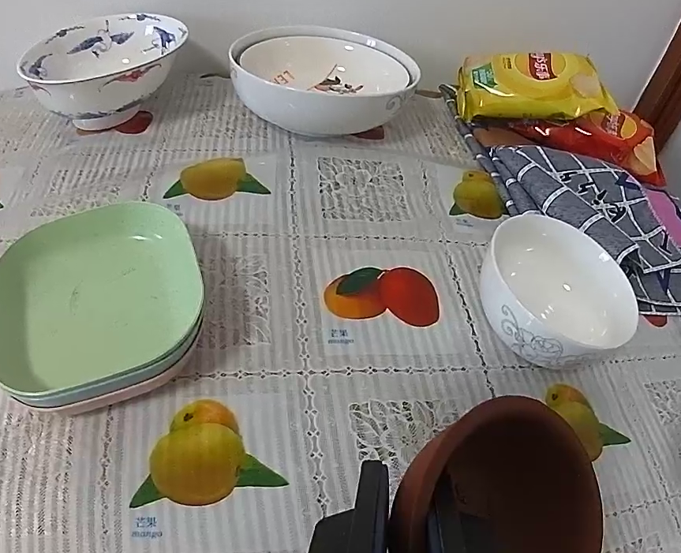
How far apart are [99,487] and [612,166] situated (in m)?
0.548

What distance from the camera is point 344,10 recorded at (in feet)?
1.741

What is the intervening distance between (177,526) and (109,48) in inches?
20.01

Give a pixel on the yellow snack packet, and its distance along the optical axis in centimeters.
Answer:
[535, 85], 49.6 centimeters

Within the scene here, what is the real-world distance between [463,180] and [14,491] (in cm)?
44.4

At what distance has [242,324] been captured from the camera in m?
0.312

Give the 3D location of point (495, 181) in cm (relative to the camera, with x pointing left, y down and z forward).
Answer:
(-15.1, -9.8, 45.9)

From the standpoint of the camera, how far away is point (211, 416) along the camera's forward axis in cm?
26.5

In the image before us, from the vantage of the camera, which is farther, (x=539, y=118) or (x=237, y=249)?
(x=539, y=118)

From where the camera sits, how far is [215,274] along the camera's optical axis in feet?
1.101

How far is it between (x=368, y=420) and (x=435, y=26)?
505mm

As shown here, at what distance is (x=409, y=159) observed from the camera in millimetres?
463

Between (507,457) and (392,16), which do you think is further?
(392,16)

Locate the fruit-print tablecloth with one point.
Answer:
(268, 373)

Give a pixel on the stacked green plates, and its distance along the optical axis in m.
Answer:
(93, 294), 0.293 m

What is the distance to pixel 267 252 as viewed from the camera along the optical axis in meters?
0.356

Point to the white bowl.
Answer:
(556, 290)

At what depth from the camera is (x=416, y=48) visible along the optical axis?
579mm

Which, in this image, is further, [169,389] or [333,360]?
[333,360]

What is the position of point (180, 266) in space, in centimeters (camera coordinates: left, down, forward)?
(10.2, -0.9, 30.0)

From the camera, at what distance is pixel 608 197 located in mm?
439

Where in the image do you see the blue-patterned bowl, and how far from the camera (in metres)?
(106, 65), 0.477 metres
